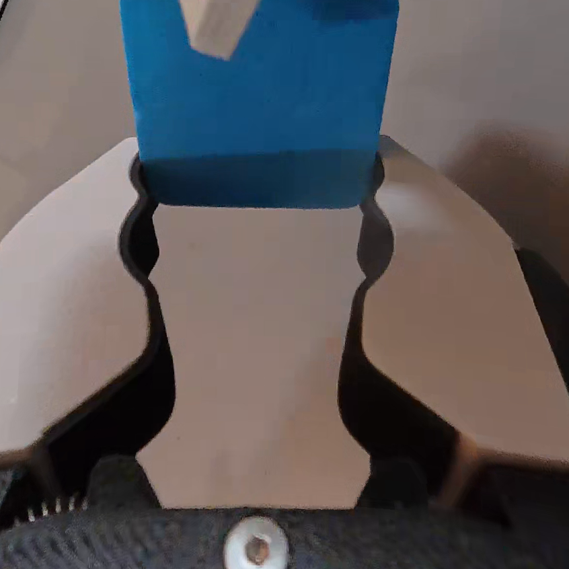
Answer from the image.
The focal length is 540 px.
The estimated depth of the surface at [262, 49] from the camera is 4 inches.
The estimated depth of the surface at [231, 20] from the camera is 3 inches.
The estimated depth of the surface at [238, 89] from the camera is 4 inches.
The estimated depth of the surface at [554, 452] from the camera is 3 inches.
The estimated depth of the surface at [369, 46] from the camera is 4 inches.
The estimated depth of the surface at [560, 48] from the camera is 6 inches.
